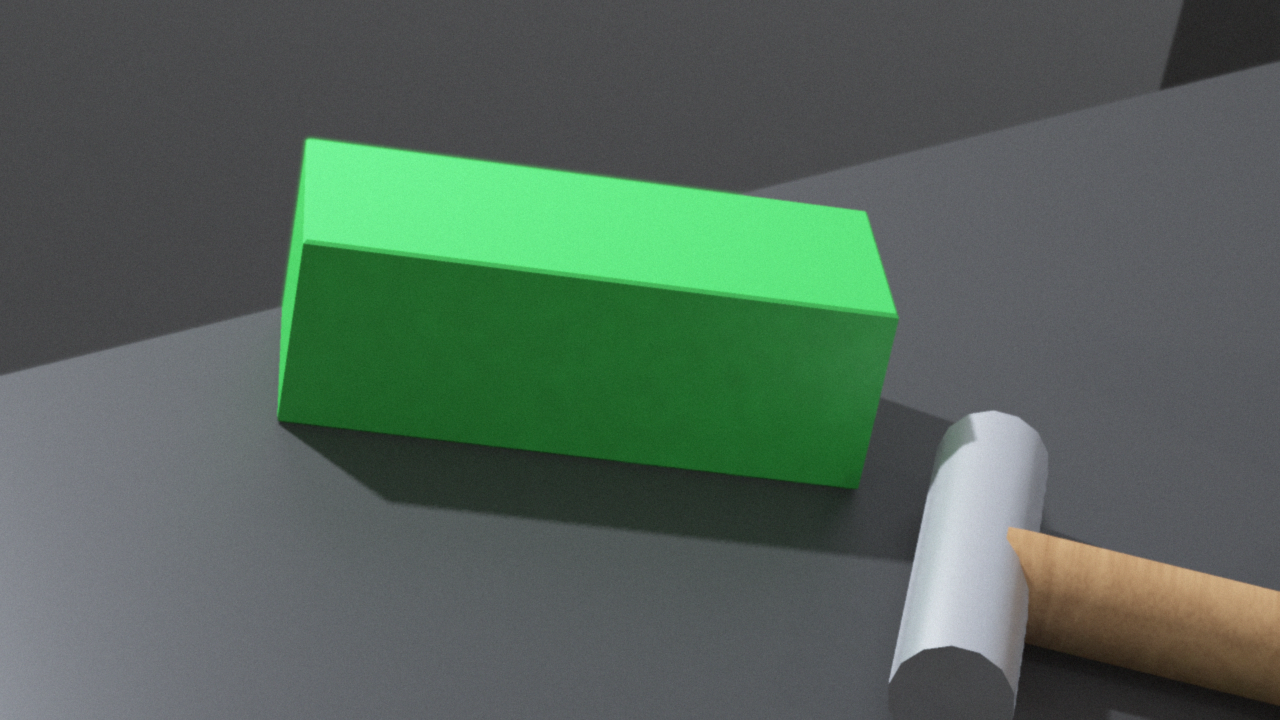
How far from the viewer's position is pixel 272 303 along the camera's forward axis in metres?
2.406

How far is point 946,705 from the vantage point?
704mm

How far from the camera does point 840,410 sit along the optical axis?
792 millimetres

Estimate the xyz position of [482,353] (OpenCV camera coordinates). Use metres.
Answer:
(-0.037, -0.002, 0.778)

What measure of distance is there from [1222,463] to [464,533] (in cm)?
21.1

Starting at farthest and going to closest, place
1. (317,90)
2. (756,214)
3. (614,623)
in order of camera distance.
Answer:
(317,90)
(756,214)
(614,623)

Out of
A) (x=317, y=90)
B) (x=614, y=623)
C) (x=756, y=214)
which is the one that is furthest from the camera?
(x=317, y=90)

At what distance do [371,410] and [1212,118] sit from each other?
378 millimetres

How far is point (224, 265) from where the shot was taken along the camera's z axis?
2.445 m

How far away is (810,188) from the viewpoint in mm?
955

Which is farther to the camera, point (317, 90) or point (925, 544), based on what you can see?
point (317, 90)

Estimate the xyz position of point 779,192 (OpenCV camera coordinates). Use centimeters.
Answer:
(3.9, -4.7, 94.9)

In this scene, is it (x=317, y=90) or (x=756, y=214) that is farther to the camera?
(x=317, y=90)

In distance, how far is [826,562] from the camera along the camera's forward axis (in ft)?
2.529

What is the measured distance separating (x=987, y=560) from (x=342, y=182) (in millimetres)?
179

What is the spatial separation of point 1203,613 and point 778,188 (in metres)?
0.253

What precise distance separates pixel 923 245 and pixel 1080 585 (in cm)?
21.3

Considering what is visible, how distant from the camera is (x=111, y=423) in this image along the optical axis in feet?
2.523

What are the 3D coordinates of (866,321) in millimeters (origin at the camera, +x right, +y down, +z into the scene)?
(53, -9, 781)

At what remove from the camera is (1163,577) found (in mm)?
741

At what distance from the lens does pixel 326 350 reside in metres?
0.774

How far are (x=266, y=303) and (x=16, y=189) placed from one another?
0.232 m
